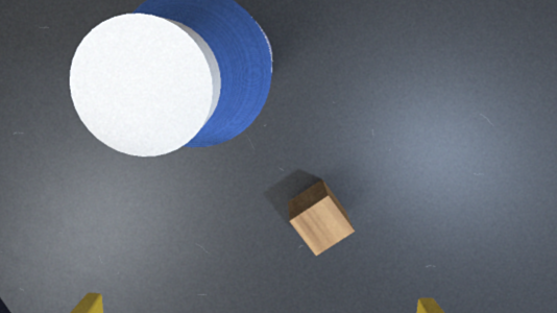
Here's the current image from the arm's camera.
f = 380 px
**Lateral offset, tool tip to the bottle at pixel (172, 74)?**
My estimate is 1.8 centimeters to the left.

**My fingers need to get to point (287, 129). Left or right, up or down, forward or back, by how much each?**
Approximately 1.6 centimeters to the right, 2.1 centimeters up and 14.7 centimeters forward.

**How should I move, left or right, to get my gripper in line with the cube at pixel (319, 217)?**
From what I can see, right.

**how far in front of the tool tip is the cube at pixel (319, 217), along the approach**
Looks like 11.6 centimeters.

